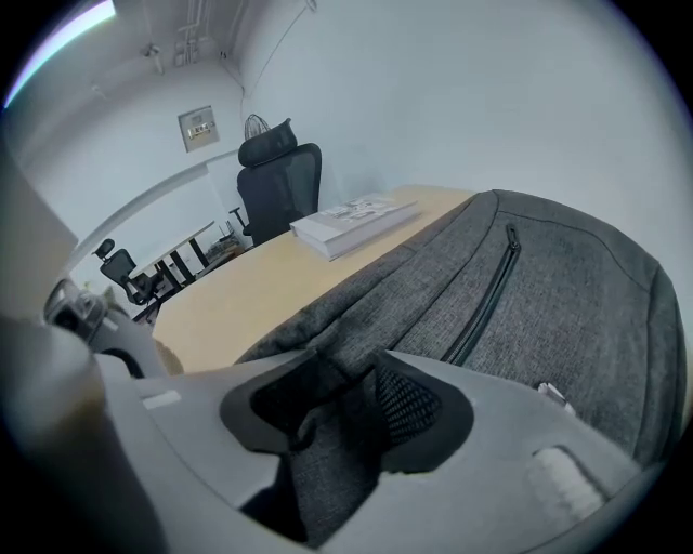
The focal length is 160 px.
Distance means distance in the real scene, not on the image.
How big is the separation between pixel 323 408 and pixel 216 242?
260.8 cm

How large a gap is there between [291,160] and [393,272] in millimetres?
752

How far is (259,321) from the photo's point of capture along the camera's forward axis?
0.189 meters

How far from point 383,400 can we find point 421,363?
37mm

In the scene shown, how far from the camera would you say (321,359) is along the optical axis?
105mm

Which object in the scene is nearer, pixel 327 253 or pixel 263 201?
pixel 327 253

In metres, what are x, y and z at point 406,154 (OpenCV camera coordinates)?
(0.274, -0.538, 0.631)

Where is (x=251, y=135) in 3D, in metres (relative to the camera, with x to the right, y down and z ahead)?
(-0.722, -1.037, 0.930)

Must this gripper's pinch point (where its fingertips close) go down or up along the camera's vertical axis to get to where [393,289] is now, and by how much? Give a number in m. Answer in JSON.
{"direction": "up", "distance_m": 0.040}

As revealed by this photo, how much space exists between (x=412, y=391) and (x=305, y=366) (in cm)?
6.1

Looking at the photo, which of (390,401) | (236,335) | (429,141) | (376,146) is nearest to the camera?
(390,401)

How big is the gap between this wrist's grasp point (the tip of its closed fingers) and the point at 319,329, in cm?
1.7

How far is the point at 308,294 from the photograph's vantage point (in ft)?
0.705

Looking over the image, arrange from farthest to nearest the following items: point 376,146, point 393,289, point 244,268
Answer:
point 376,146
point 244,268
point 393,289

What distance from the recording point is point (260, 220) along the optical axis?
0.788 m

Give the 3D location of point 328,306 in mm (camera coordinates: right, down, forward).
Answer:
(-13, 25, 114)

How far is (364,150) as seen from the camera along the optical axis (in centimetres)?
78.0

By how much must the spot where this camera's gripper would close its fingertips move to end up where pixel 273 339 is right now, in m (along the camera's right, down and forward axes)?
(-0.047, -0.003, 0.003)

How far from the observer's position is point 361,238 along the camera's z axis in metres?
0.287

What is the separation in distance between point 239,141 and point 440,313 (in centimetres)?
276.7

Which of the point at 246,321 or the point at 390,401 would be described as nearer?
the point at 390,401

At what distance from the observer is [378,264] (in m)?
0.138

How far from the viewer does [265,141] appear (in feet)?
1.951

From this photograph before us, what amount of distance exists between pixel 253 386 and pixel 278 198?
2.701 feet

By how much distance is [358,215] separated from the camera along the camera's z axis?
31.2cm

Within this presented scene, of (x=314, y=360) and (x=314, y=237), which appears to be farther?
(x=314, y=237)

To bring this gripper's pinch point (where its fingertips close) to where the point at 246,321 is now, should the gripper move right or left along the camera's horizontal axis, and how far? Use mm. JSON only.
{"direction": "left", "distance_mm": 126}
